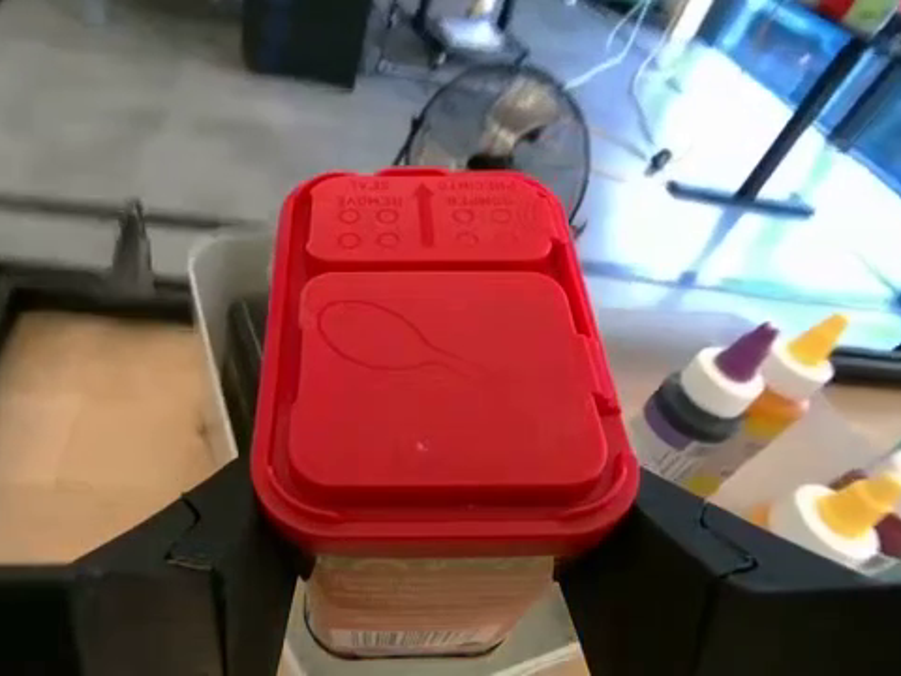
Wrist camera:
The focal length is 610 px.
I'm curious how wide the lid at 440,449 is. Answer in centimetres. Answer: 4.5 centimeters.
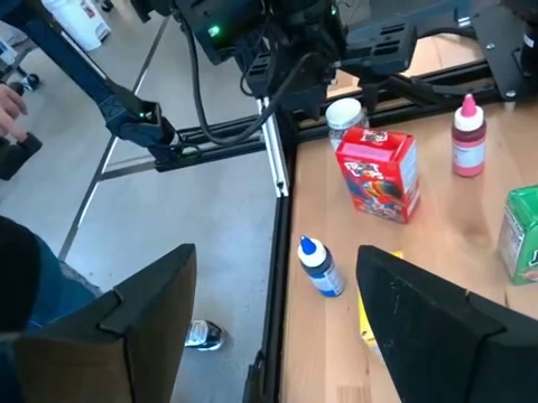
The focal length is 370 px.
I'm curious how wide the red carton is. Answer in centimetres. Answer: 8.1 centimeters.
